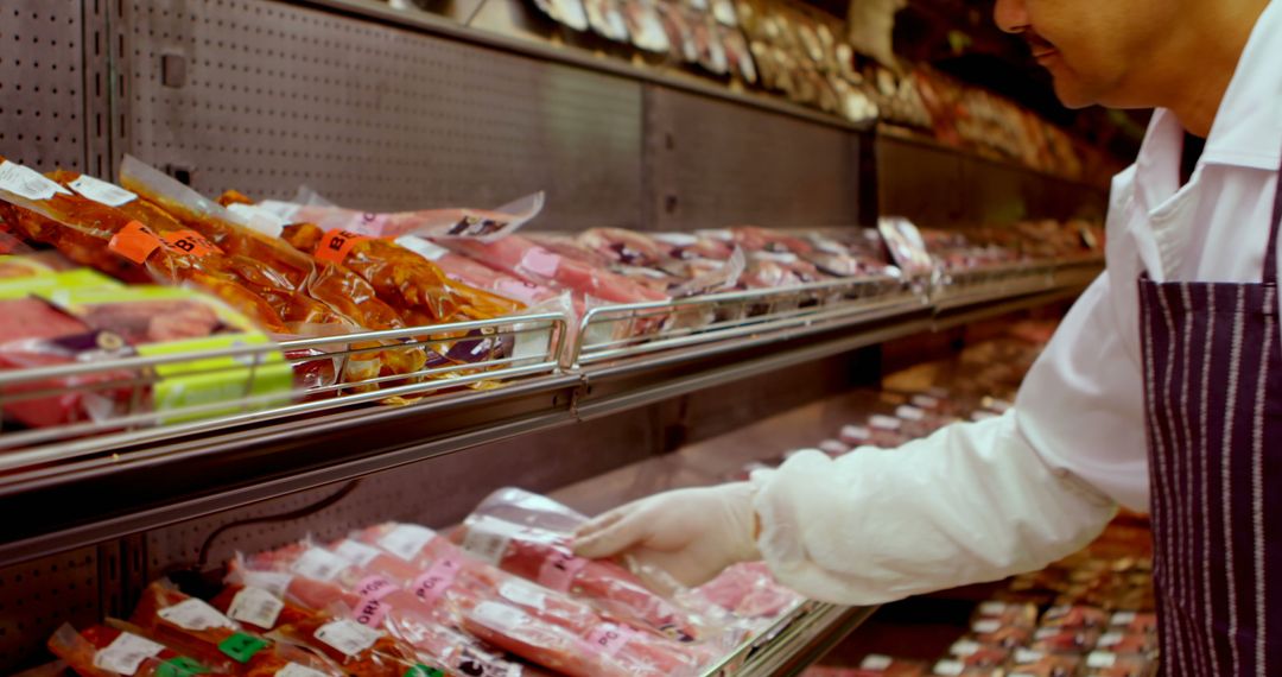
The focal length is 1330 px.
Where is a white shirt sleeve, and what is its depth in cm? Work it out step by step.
Pixel: (968, 483)
Edge pixels: (775, 573), (1141, 396)
Apparent size = √((1141 − 775)² + (573 − 396)²) = 407 px
Actual size ≈ 39.8 cm
Distance = focal length × actual size ÷ apparent size = 1330 × 39.8 ÷ 407 = 130.1 cm
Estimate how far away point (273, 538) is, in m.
1.35
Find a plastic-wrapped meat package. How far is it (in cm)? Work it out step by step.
Pixel: (287, 271)
Edge pixels: (126, 160), (420, 368)
Apparent size = √((420 − 126)² + (368 − 160)²) = 360 px
Actual size ≈ 28.7 cm
Distance = focal length × actual size ÷ apparent size = 1330 × 28.7 ÷ 360 = 106.0 cm
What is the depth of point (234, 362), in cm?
72.4
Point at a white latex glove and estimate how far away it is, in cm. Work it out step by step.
Pixel: (678, 532)
Edge pixels: (575, 542), (755, 525)
Apparent size = √((755 − 575)² + (542 − 525)²) = 181 px
Actual size ≈ 18.3 cm
Distance = focal length × actual size ÷ apparent size = 1330 × 18.3 ÷ 181 = 134.5 cm
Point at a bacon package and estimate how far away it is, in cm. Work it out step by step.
Pixel: (557, 568)
Edge pixels: (475, 512), (705, 638)
Apparent size = √((705 − 475)² + (638 − 512)²) = 262 px
Actual size ≈ 26.2 cm
Distance = focal length × actual size ÷ apparent size = 1330 × 26.2 ÷ 262 = 133.0 cm
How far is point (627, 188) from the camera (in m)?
1.79
